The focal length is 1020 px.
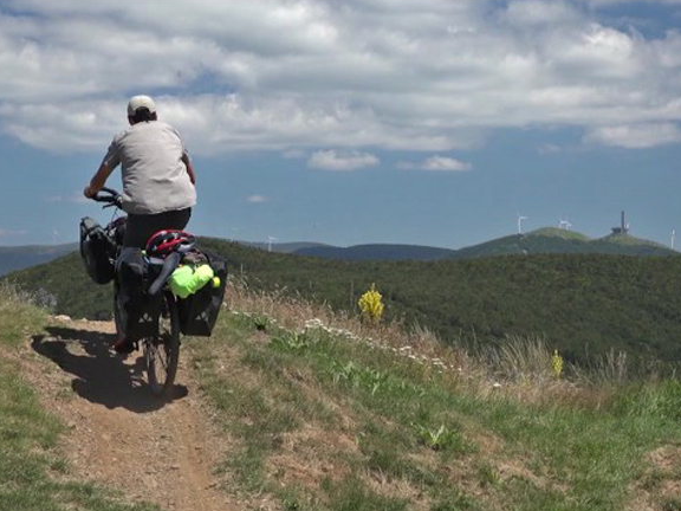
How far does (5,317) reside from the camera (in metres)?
10.0

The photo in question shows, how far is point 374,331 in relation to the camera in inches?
550

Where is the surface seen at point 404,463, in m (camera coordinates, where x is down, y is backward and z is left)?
(1.71, -8.38, -0.53)

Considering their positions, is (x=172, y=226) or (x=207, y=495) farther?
(x=172, y=226)

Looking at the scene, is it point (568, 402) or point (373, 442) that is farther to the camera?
point (568, 402)

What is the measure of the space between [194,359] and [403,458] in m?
2.43

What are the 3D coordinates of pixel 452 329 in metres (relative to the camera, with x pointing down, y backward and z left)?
(5.40, -74.40, -8.16)

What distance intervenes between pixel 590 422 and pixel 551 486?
7.94ft

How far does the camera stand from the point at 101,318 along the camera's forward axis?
1206 cm

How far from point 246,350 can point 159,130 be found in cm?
236

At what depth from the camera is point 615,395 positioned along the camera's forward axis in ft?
41.1

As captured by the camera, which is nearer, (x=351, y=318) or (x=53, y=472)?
(x=53, y=472)

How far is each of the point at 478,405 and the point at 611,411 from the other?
2318 millimetres

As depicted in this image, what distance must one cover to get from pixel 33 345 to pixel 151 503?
294cm

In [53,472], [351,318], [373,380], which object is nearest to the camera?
[53,472]

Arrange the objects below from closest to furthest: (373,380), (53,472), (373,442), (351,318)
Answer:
(53,472) → (373,442) → (373,380) → (351,318)

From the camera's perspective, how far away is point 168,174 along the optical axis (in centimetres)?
883

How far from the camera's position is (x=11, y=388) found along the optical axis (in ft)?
27.4

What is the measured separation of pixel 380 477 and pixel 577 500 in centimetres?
181

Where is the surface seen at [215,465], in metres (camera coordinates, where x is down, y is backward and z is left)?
(1.62, -7.93, 0.96)

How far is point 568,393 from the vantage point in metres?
12.6

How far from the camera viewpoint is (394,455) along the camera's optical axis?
8451 millimetres

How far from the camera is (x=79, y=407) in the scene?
28.0ft
